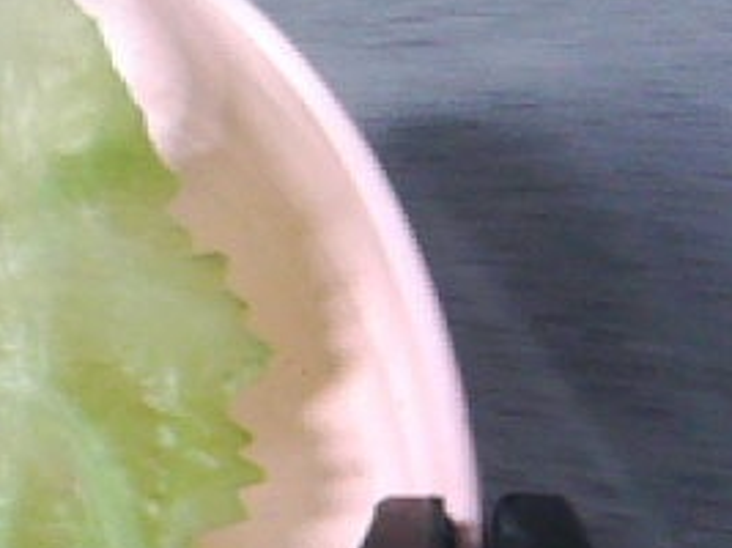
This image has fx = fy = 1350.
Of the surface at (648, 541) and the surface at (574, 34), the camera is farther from the surface at (574, 34).
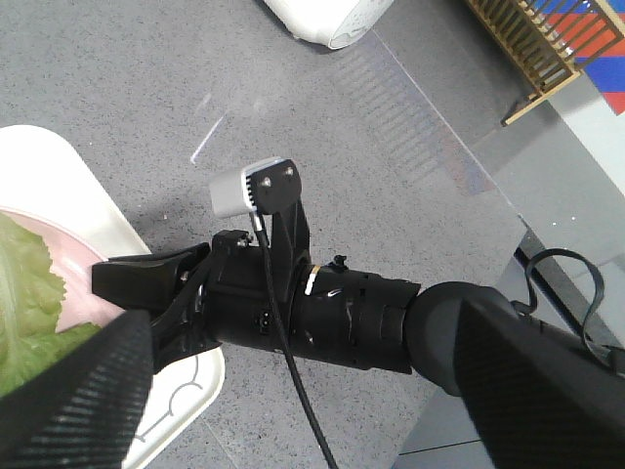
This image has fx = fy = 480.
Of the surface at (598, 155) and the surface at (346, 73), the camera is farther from the surface at (598, 155).
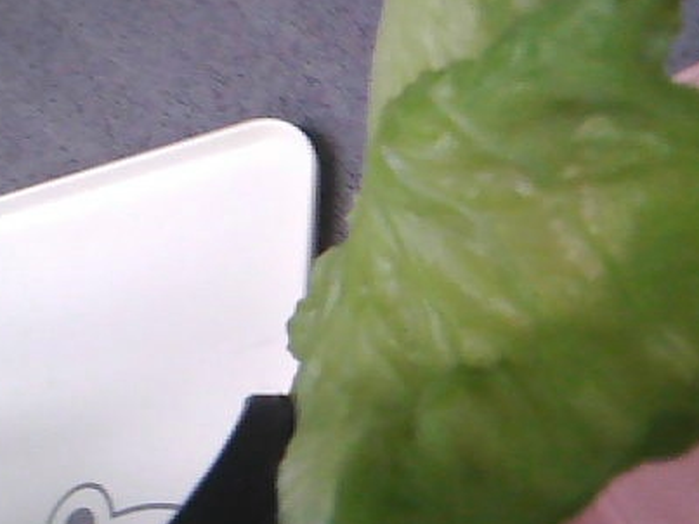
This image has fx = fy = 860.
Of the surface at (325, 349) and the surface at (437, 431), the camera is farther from the surface at (325, 349).
